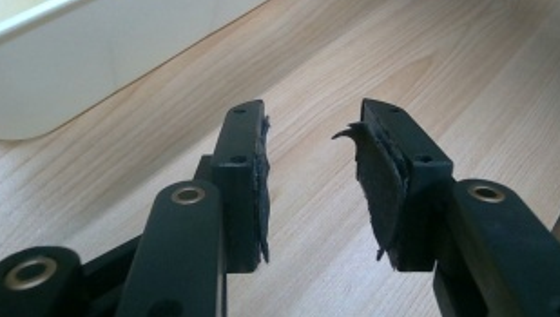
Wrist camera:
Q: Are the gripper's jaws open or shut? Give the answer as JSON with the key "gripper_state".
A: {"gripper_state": "open"}
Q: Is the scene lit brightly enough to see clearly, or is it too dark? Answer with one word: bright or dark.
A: Bright
Q: What's the depth of the box wall at (125, 31) in this frame in m?
A: 0.148 m
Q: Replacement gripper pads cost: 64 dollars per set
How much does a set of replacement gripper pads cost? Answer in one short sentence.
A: A set of replacement gripper pads costs 64 dollars.
Q: Which one is more distant from the lens: the spot at pixel (93, 0) or the spot at pixel (209, 11)?
A: the spot at pixel (209, 11)
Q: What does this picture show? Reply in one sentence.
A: A black two-fingered gripper with worn, peeling pads is held over a light wood-grain surface, with part of a white container at the upper left.
